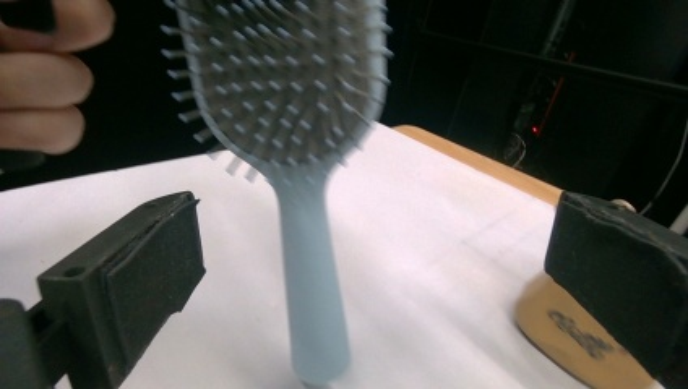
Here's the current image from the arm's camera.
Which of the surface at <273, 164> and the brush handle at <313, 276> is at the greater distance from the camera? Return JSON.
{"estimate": "brush handle at <313, 276>"}

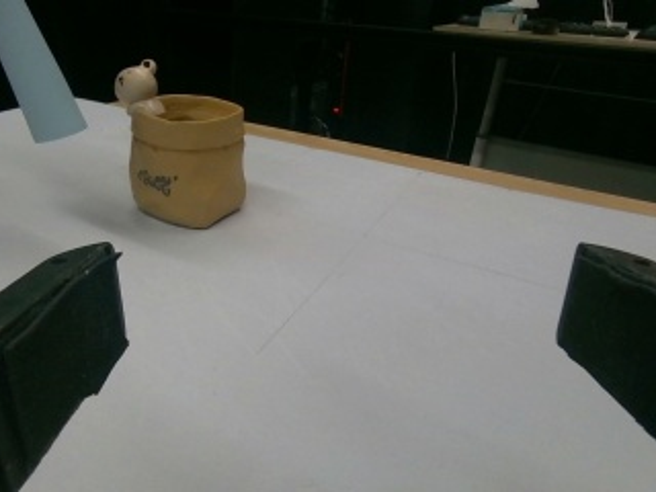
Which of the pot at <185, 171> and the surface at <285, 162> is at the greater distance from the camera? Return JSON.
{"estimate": "surface at <285, 162>"}

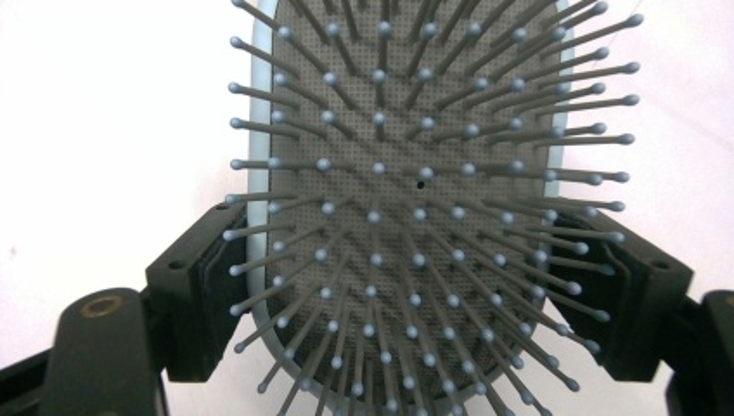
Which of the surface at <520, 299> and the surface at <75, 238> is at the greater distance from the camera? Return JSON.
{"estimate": "surface at <75, 238>"}

